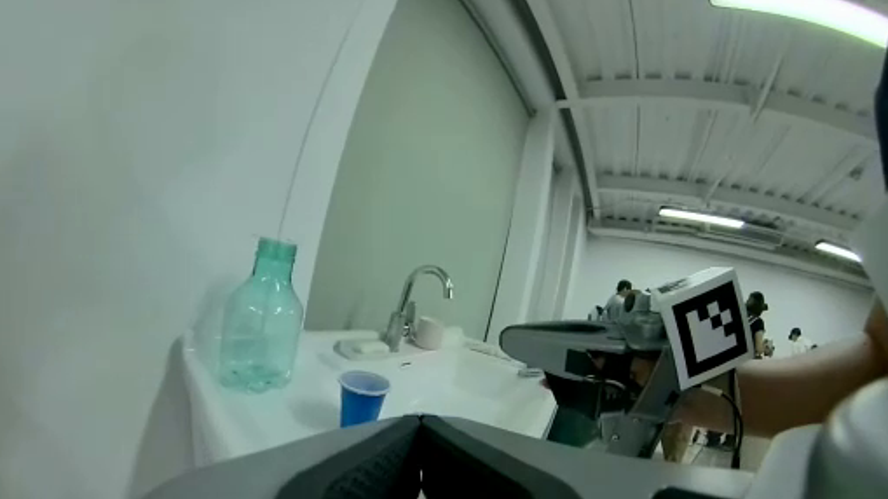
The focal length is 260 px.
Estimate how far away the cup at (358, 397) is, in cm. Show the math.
True span ≈ 5.7 cm
Endpoints: (341, 398), (385, 397)
Span in the image = √((385 - 341)² + (398 - 397)²) = 44 px
Distance = focal length × true span / span in the image = 260 × 5.7 / 44 = 33.7 cm
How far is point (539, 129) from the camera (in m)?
1.866
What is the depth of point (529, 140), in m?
1.893
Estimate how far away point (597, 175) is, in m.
2.988
